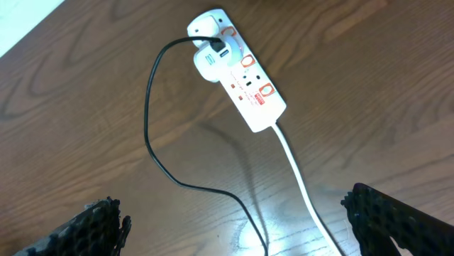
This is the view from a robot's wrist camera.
What is the distance that the fingertips are from the white adapter at 225,62 in inches?
Answer: 10.6
